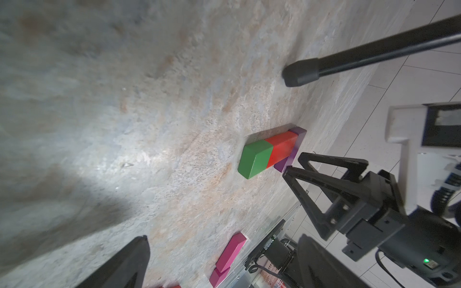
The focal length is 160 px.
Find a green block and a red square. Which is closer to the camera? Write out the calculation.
Green block: at (257, 152), depth ≈ 14.6 cm
Red square: at (284, 141), depth ≈ 17.9 cm
Depths: 14.6 < 17.9
Closer: green block
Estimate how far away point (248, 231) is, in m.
0.325
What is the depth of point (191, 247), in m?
0.176
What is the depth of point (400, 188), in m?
0.165
